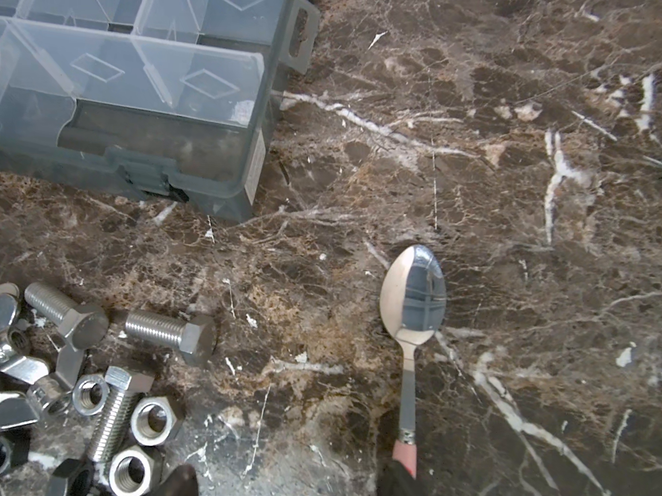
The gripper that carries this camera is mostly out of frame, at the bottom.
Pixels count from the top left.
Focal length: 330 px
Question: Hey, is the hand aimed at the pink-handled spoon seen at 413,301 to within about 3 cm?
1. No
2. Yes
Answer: 1.

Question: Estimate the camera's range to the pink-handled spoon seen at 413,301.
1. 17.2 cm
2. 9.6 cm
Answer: 1.

